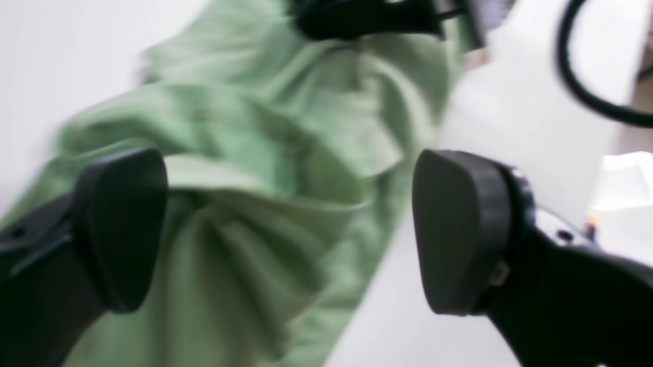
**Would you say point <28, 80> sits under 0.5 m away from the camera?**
Yes

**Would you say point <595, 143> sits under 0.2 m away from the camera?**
No

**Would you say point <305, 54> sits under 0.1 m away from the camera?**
No

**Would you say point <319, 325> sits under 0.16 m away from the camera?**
No

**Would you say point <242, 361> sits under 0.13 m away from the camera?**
No

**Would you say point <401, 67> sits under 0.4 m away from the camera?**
Yes

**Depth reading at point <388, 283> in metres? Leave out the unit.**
0.239

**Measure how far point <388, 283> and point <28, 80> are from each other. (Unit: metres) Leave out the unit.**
0.240

